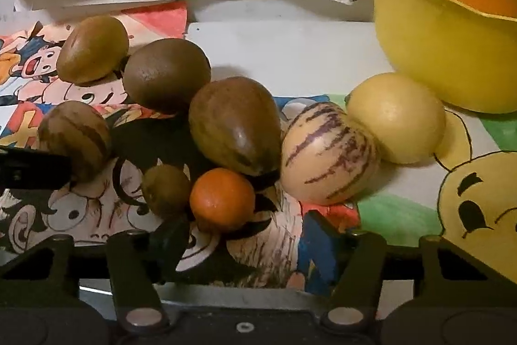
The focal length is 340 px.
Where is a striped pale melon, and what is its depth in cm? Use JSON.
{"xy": [329, 155], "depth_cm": 15.4}
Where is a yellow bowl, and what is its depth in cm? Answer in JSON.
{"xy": [485, 63], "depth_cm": 18.2}
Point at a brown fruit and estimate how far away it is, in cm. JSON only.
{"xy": [97, 45], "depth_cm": 26.6}
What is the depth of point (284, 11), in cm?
35.4
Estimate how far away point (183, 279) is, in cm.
15.5
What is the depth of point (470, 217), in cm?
16.8
